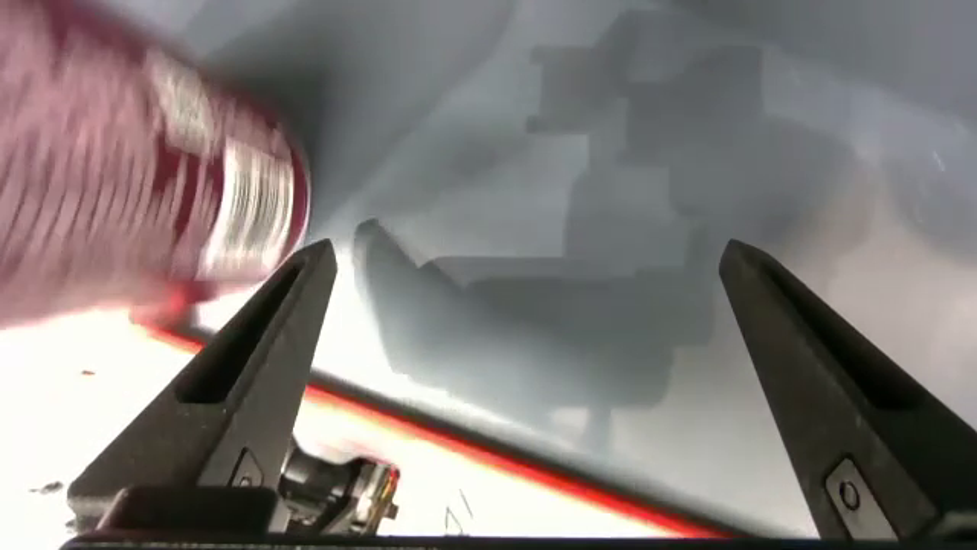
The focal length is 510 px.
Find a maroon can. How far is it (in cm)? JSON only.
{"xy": [136, 168], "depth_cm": 8.7}
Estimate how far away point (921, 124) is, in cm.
15.5
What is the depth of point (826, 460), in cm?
8.5
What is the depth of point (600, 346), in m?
0.151
